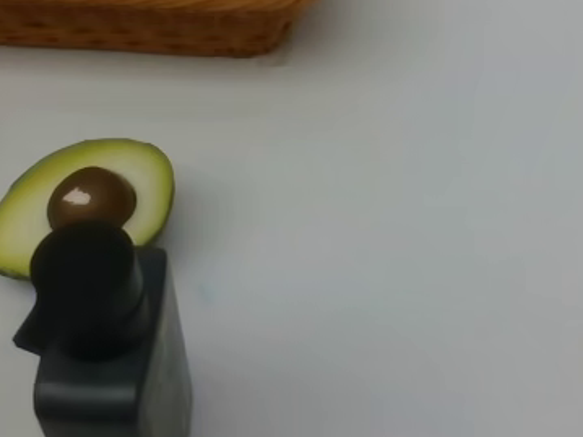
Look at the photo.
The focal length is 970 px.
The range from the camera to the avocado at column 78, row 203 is 42.6 cm.
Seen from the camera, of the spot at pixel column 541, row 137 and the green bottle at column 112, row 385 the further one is the spot at pixel column 541, row 137.
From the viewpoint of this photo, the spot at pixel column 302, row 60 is 55.3 cm away.
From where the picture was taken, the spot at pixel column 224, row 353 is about 43.1 cm away.
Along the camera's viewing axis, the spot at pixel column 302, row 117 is 52.3 cm out.
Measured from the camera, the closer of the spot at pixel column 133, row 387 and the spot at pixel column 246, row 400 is the spot at pixel column 133, row 387.
